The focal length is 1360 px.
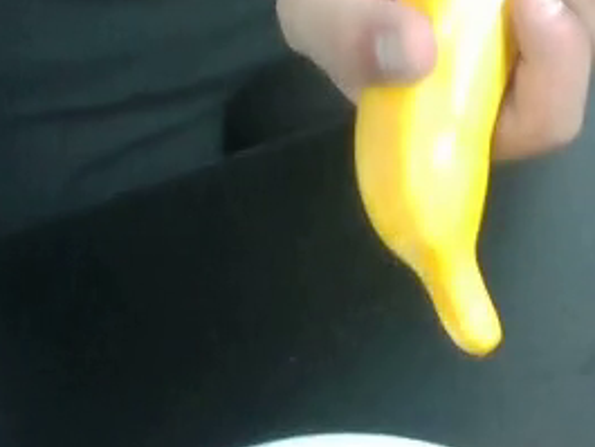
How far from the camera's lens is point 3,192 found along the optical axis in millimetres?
645

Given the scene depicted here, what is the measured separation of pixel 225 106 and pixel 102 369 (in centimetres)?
20.5

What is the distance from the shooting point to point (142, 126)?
2.146 feet

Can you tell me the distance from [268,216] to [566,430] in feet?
0.560

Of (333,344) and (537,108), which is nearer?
(537,108)

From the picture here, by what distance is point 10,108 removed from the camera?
0.623 metres

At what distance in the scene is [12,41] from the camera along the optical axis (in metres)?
0.609

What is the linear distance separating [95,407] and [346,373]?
98 mm

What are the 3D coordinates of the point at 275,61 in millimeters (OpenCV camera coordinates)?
(-11, -81, 690)

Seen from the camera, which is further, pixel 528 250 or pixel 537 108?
pixel 528 250

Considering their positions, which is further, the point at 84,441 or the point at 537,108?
the point at 84,441

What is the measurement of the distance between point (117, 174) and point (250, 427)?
7.65 inches

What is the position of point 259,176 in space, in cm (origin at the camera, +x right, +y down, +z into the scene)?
(-1.8, -2.2, 62.9)

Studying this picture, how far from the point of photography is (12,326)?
1.806ft

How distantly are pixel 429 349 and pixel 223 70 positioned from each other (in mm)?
197

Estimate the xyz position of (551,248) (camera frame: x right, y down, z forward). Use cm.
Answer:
(10.9, 1.1, 58.8)

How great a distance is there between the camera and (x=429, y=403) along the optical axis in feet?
1.697

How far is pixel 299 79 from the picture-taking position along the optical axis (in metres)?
0.708

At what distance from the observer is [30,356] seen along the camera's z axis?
538mm

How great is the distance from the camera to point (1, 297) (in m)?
0.565

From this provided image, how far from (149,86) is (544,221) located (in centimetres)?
19.3
